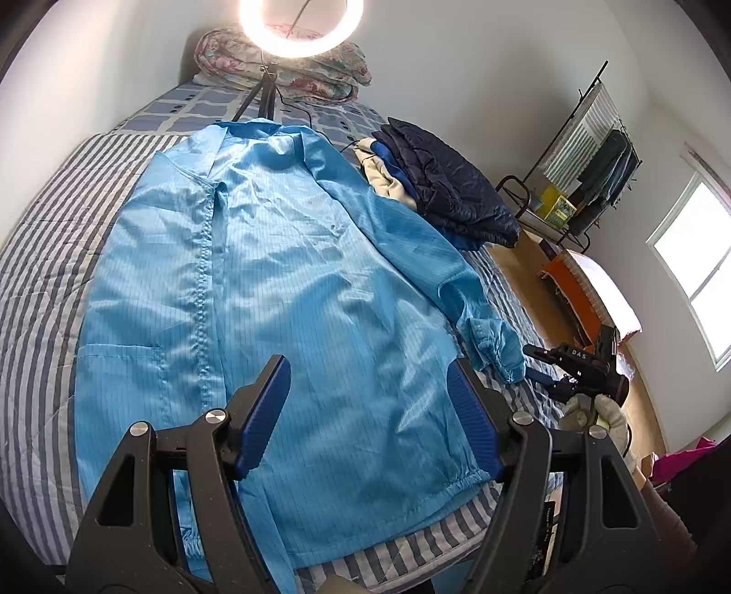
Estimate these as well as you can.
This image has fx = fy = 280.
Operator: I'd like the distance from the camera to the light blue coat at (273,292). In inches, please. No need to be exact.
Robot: It's about 12 inches away.
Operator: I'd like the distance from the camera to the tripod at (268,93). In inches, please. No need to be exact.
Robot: It's about 20 inches away.
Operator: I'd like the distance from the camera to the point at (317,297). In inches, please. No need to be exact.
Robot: It's about 13 inches away.
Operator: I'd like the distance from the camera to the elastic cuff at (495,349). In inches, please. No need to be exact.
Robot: It's about 15 inches away.
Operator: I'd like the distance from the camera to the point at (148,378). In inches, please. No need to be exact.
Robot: It's about 7 inches away.
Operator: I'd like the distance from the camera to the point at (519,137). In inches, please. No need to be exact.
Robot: It's about 70 inches away.
